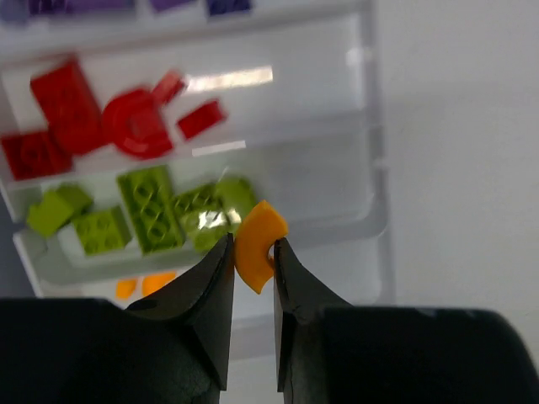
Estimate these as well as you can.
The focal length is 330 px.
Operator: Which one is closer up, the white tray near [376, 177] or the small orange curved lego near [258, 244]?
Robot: the small orange curved lego
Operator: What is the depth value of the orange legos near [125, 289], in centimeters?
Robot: approximately 26.6 cm
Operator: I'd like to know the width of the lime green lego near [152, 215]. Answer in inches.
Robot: approximately 1.2 in
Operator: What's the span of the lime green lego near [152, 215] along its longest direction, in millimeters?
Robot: approximately 61 mm
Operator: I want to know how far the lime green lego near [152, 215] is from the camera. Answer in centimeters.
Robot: approximately 23.8 cm
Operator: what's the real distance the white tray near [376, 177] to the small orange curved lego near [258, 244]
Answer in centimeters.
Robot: approximately 15.8 cm
